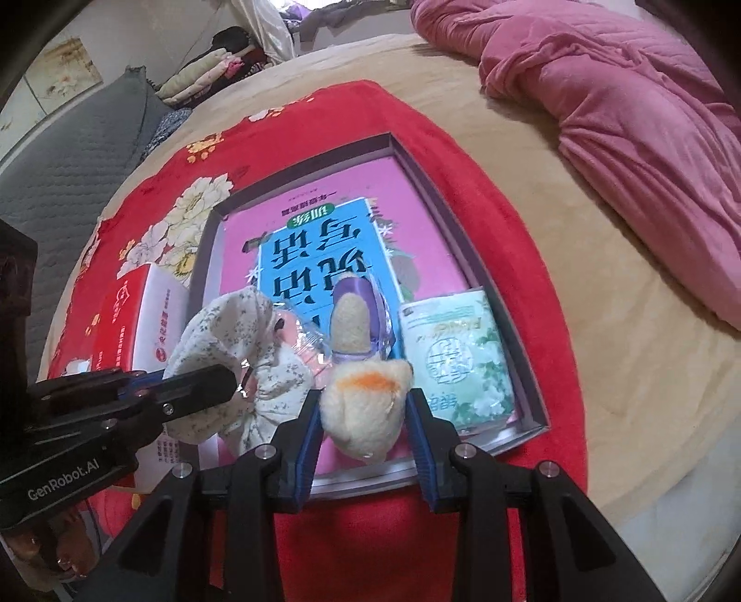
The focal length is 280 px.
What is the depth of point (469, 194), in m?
0.219
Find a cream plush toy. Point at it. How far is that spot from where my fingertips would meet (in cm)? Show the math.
Where the fingertips would meet: pixel (370, 401), depth ≈ 12.9 cm
Cream plush toy: pixel (361, 406), depth ≈ 10.7 cm
Ahead = object depth - fingertip depth = 10.7 - 12.9 = -2.2 cm
Right of the fingertips ≈ -0.4 cm
Down from the fingertips ≈ -0.4 cm
Total distance = sqrt(ahead^2 + right^2 + down^2) = sqrt((-2.2)^2 + (-0.4)^2 + (-0.4)^2) = 2.3 cm
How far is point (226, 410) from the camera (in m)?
0.137
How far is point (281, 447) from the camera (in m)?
0.081
